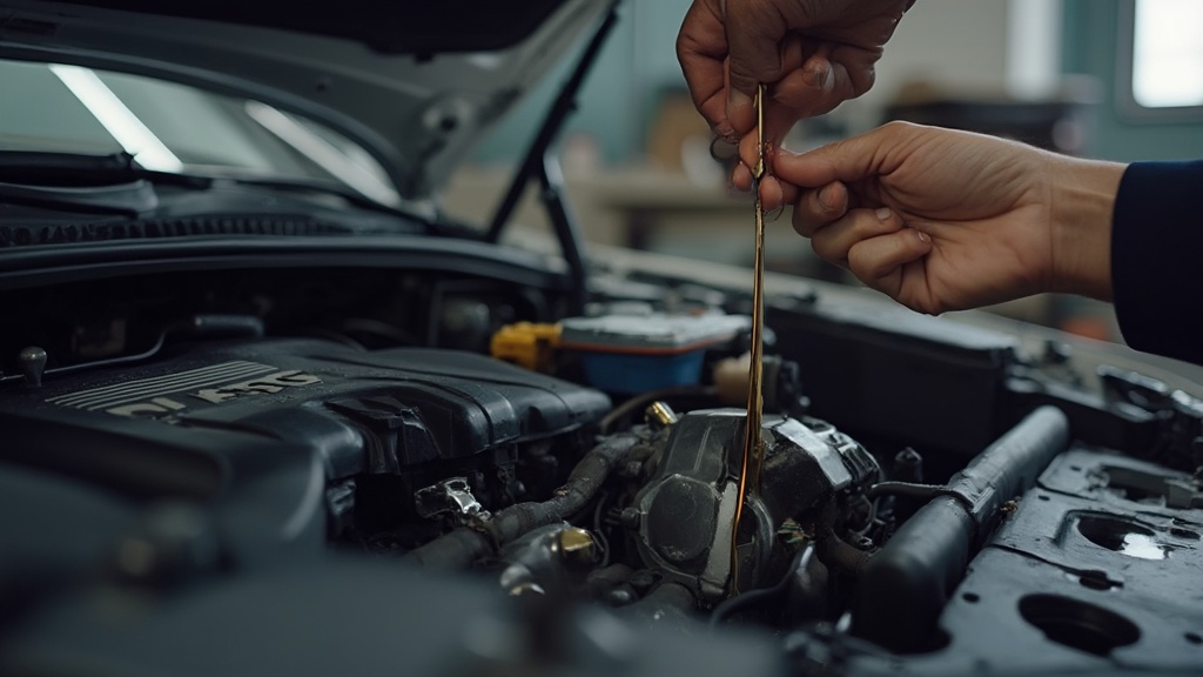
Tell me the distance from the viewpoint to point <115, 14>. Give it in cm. 108
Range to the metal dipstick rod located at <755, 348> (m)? 0.88
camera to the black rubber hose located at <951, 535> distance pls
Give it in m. 0.81
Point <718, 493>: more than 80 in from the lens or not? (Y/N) N
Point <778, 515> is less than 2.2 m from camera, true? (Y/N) Y
